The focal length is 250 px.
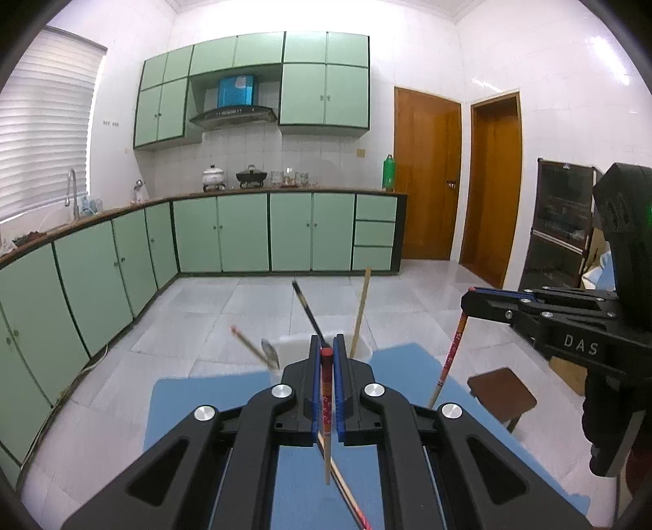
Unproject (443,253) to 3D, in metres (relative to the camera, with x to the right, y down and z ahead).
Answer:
(1.437, -0.291, 2.818)

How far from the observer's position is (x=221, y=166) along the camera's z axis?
87.52 inches

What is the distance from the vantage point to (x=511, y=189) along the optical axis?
185.3cm

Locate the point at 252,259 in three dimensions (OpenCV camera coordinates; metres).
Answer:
(-0.640, -0.162, 2.127)

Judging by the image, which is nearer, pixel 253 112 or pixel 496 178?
pixel 253 112

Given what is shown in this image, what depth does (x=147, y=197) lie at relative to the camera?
206.1cm

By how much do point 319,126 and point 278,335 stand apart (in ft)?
5.556

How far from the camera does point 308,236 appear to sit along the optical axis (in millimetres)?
2087

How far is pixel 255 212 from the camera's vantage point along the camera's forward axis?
1.968 metres

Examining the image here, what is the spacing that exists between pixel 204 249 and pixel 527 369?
2.607 metres

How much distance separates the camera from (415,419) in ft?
0.207

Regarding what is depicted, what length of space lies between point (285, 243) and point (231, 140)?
1.265m

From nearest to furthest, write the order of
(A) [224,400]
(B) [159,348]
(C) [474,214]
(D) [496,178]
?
(A) [224,400] < (B) [159,348] < (D) [496,178] < (C) [474,214]

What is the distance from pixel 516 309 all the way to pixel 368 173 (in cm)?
253.9

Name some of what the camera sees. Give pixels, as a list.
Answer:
- chopstick (326, 391)

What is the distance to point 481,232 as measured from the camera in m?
2.460

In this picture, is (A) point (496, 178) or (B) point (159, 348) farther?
(A) point (496, 178)

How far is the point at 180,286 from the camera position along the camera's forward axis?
75.98 inches
